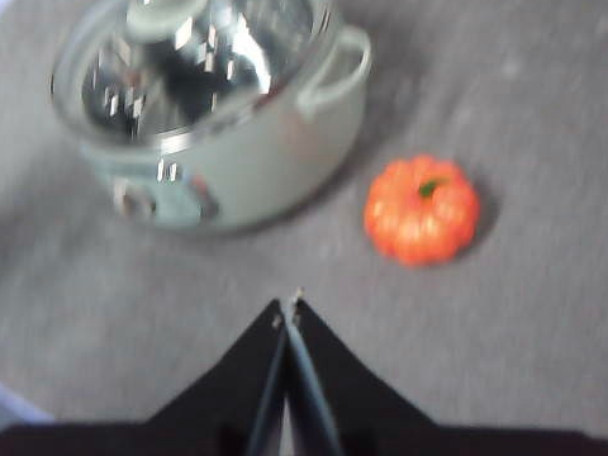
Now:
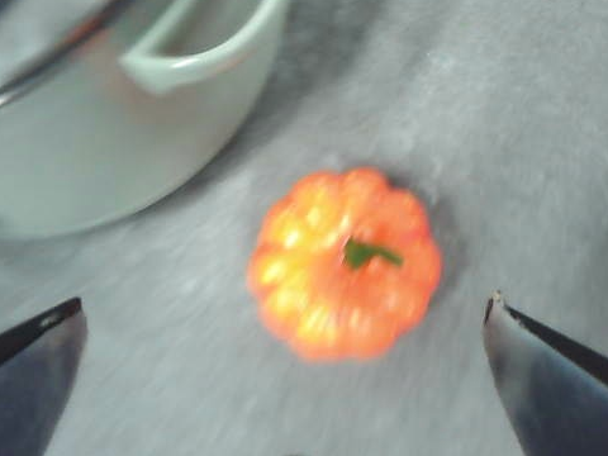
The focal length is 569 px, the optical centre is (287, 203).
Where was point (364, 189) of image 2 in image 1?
[424, 161]
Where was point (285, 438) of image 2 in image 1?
[397, 323]
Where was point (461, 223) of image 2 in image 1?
[490, 193]
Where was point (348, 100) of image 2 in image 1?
[410, 141]
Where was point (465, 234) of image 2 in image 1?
[494, 198]
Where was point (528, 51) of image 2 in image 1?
[515, 101]
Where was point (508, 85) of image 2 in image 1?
[506, 120]
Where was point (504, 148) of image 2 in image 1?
[510, 151]
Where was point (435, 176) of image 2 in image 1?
[470, 168]
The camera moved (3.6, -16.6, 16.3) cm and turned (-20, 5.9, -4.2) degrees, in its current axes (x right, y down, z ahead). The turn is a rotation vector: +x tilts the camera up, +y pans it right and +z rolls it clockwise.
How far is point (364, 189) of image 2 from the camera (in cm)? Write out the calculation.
Match in image 1: (424, 161)
Lens distortion: small
Without the rotation = (424, 161) rotated by (20, -5.9, 4.2) degrees = (383, -41)
Shift in y = -41 - 189 = -230 px
Pixels from centre = -41 - 203 = -244 px
Depth = (focal length * move down - pixels from centre * move ahead) / shift = (569 * (-16.6) - (-244) * 16.3) / (-230) = (-9445.4 - (-3977.2)) / (-230) = -5468.2 / (-230) = 23.8 cm
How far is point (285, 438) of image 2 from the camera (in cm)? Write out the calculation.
Match in image 1: (397, 323)
Lens distortion: small
Without the rotation = (397, 323) rotated by (20, -5.9, 4.2) degrees = (334, 127)
Shift in y = 127 - 438 = -311 px
Pixels from centre = 127 - 203 = -76 px
Depth = (focal length * move down - pixels from centre * move ahead) / shift = (569 * (-16.6) - (-76) * 16.3) / (-311) = (-9445.4 - (-1238.8)) / (-311) = -8206.6 / (-311) = 26.4 cm
